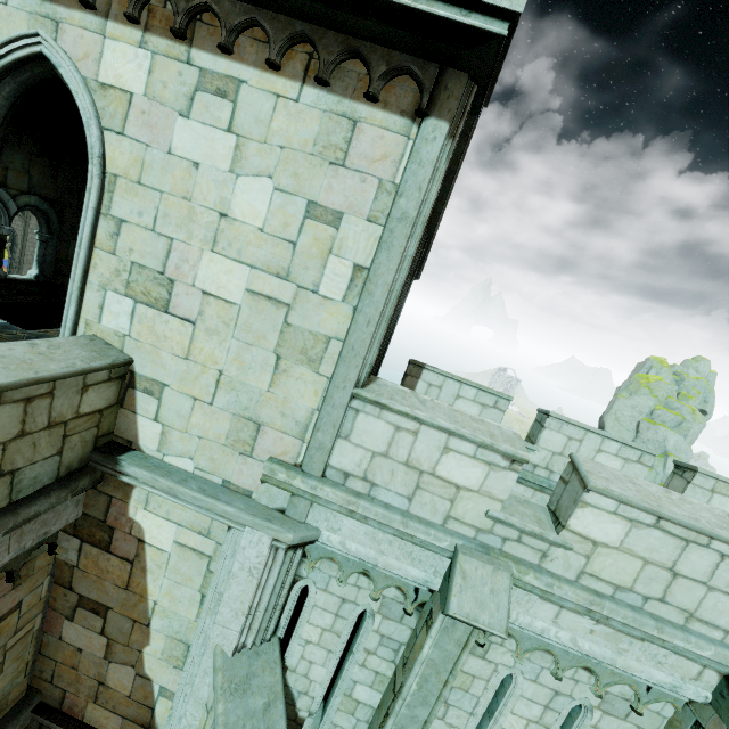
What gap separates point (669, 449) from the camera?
36594mm

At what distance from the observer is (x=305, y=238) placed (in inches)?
164

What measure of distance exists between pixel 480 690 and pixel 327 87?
25.6 ft

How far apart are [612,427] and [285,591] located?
4544cm

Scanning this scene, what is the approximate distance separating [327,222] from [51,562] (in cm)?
595

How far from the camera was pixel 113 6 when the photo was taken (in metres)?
4.05

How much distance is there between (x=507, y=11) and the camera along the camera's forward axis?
2.95 meters

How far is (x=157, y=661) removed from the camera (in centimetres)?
547

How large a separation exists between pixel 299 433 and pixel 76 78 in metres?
4.80

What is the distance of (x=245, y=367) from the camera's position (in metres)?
4.52

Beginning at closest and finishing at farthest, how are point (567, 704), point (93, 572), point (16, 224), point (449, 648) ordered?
point (449, 648), point (567, 704), point (93, 572), point (16, 224)

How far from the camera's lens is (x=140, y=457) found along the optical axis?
15.8ft

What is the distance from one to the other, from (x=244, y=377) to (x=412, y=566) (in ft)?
10.5

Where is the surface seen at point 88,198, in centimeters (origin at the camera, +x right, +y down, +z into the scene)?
(-335, -201, 442)

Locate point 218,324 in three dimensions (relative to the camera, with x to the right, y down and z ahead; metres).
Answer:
(-1.80, -0.50, 4.48)

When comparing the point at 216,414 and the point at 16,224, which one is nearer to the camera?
the point at 216,414

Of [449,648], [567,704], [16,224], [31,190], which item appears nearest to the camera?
[449,648]

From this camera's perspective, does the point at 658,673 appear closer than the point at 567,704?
Yes

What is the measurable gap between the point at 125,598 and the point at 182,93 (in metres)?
6.77

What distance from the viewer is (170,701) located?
556 centimetres

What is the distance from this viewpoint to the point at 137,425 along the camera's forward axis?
4.87 m

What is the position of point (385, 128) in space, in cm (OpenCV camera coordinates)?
(22, -251, 387)
